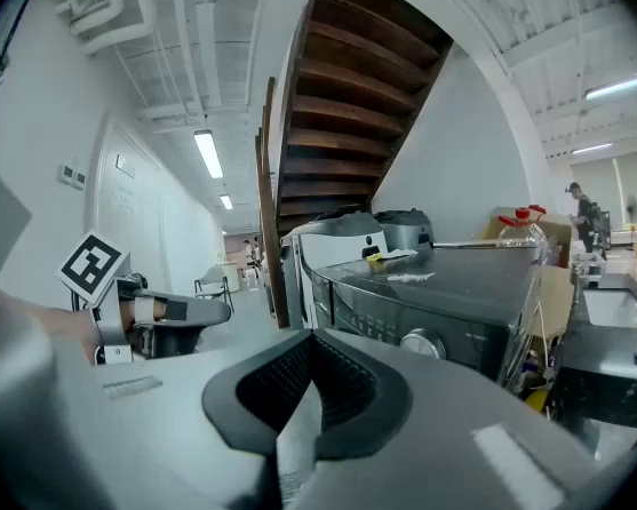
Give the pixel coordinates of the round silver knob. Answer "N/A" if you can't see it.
x=417, y=343
